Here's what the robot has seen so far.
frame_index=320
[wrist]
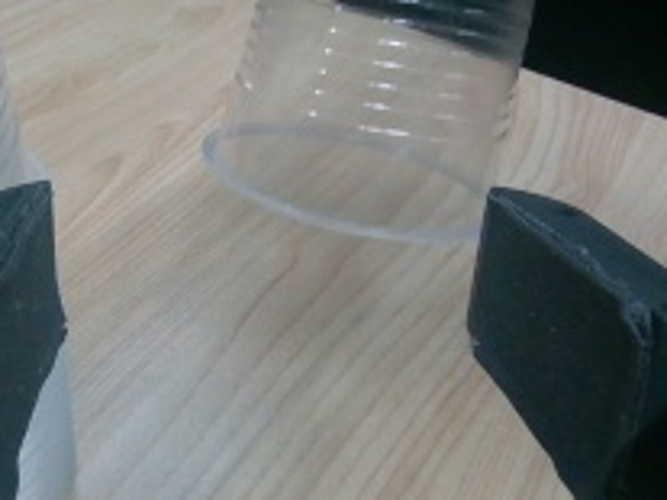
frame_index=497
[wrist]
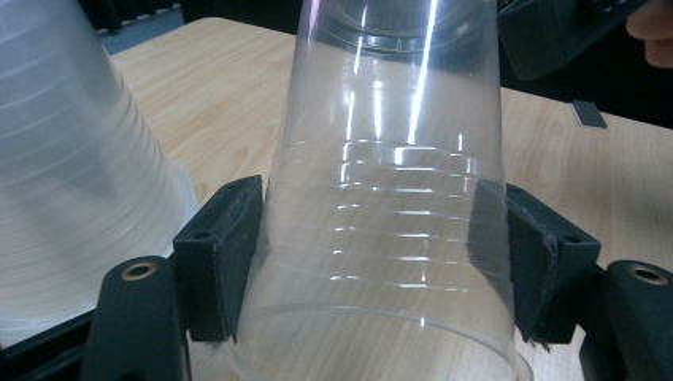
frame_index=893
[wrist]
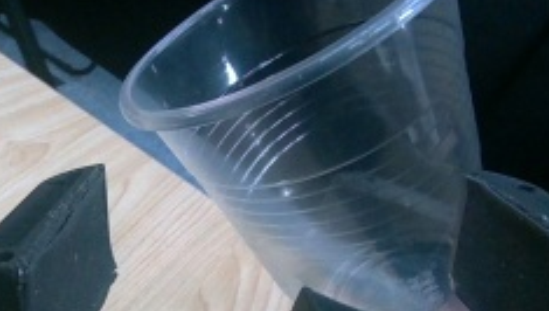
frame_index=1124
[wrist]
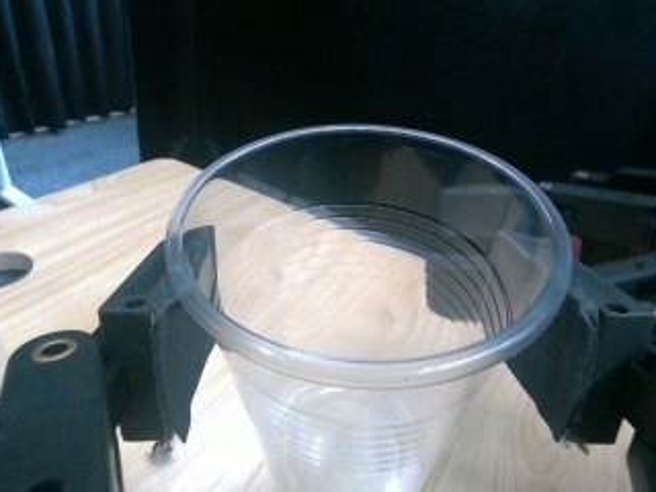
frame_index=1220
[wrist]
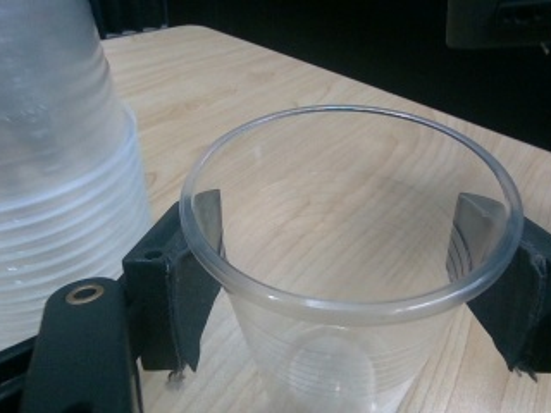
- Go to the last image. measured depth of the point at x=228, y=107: 34.5 cm
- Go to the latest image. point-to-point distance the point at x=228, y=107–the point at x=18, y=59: 27.1 cm
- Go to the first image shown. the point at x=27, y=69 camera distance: 33.9 cm
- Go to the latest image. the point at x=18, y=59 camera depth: 8.2 cm
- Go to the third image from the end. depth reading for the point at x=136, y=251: 33.0 cm
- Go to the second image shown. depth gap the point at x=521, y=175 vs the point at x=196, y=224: 19.3 cm
